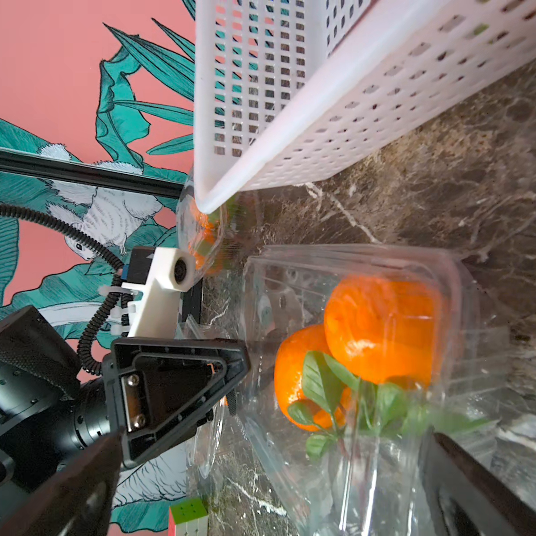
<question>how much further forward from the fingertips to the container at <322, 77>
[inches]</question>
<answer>1.8 in.</answer>
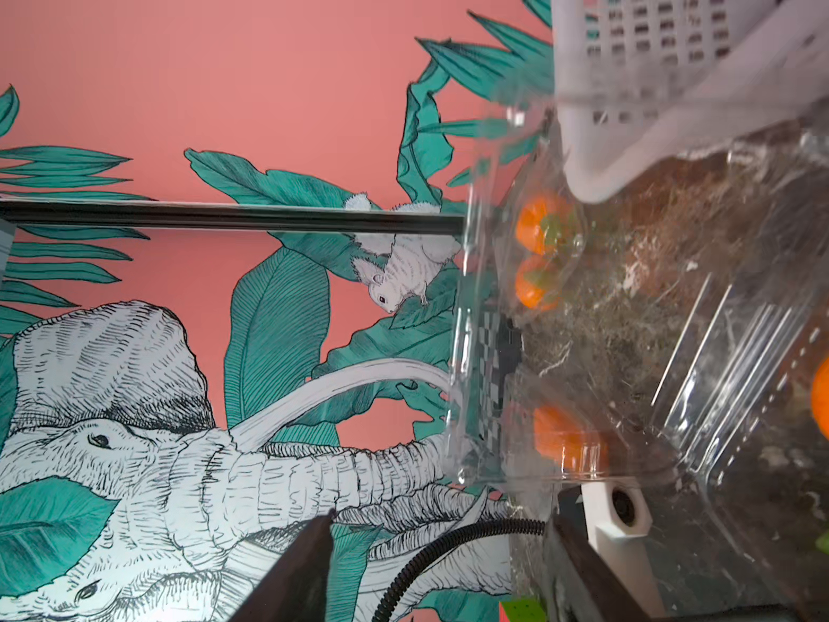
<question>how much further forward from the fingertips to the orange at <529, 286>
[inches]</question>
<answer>12.4 in.</answer>
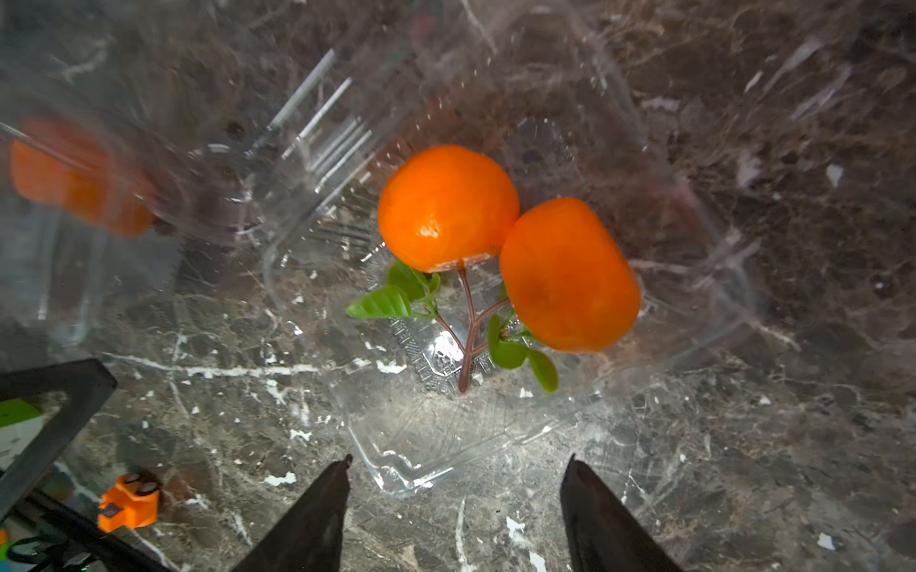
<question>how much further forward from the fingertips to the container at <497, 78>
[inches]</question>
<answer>5.5 in.</answer>
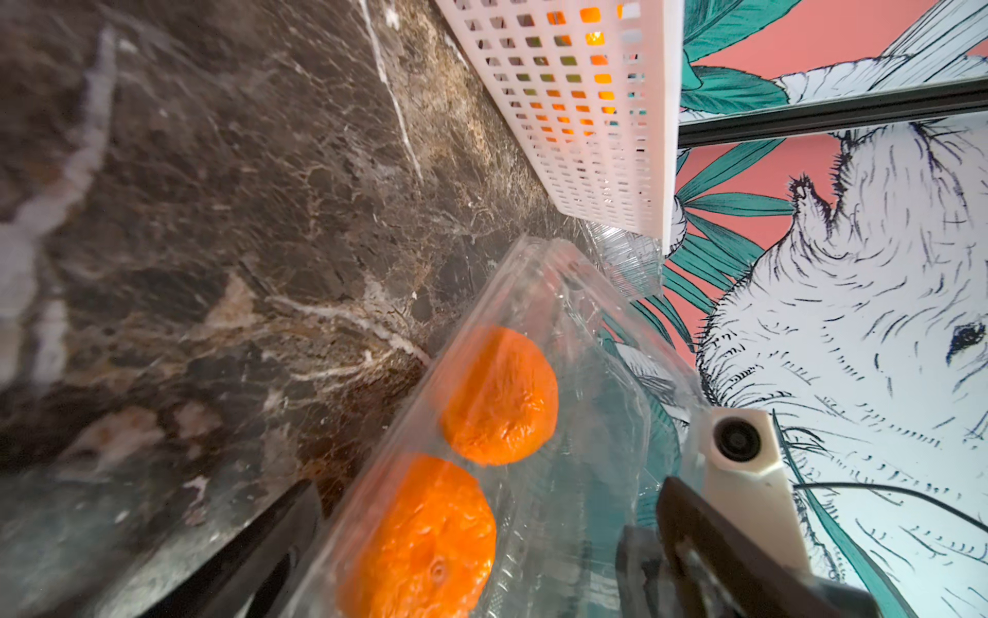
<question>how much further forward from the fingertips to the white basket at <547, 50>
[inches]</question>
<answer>4.9 in.</answer>
